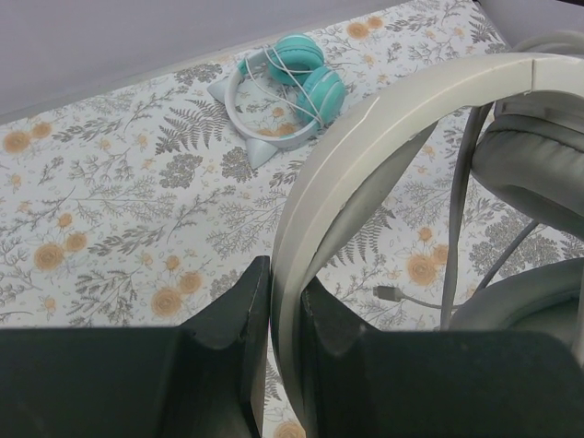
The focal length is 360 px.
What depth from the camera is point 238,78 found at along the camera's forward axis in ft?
1.953

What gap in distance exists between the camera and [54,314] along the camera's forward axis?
0.475m

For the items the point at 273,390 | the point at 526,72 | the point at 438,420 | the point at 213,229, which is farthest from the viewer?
the point at 213,229

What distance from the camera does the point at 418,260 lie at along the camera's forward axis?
0.536 meters

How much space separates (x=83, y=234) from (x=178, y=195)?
146mm

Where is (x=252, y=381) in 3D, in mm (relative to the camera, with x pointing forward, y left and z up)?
(74, 8, -34)

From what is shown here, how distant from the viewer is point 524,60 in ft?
0.322

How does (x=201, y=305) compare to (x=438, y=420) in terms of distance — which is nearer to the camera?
(x=438, y=420)

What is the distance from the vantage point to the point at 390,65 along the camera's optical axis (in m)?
0.652

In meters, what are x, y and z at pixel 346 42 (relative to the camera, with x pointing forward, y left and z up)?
(0.662, -0.100, 0.322)

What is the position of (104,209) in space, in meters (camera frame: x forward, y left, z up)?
(0.528, 0.278, 0.014)

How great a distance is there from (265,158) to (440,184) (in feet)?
0.924

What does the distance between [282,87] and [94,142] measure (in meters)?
0.319

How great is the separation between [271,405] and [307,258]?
42.0 centimetres

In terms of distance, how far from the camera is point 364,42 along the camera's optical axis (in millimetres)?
665

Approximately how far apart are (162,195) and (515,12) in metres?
0.734

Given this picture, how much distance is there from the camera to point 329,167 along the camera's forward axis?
11.0cm

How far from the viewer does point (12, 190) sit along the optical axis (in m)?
0.528

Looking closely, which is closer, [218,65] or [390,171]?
[390,171]

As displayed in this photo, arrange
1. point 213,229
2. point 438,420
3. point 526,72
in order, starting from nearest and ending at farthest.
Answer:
point 438,420
point 526,72
point 213,229

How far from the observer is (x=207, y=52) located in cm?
64.1

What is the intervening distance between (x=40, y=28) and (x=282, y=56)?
345mm

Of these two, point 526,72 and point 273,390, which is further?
point 273,390
